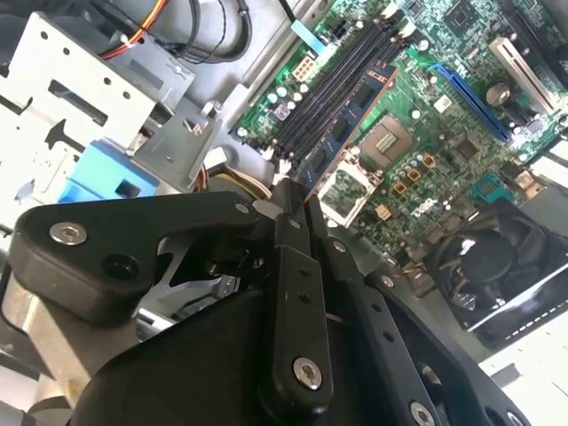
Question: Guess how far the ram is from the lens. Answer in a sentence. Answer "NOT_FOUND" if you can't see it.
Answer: The depth at the ram is 0.143 m.

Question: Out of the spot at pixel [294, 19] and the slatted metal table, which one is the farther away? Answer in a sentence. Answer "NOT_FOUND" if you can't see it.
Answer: NOT_FOUND

